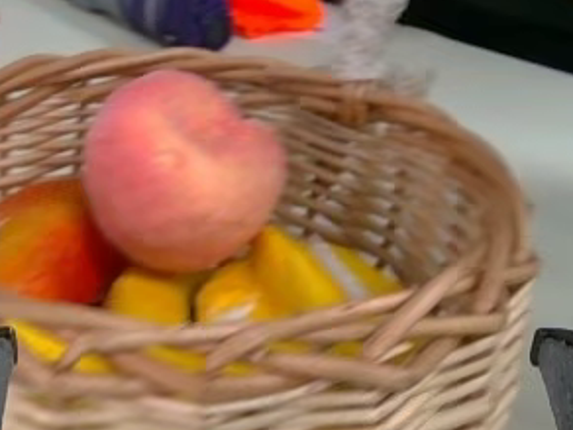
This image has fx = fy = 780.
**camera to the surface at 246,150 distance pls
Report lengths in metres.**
0.258 metres.

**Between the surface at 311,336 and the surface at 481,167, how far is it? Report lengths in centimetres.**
11.3 centimetres.

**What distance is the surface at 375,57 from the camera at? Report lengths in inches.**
11.5 inches.

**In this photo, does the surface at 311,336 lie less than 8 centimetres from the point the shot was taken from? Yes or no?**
No.

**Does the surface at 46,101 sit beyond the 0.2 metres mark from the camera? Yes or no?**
Yes.

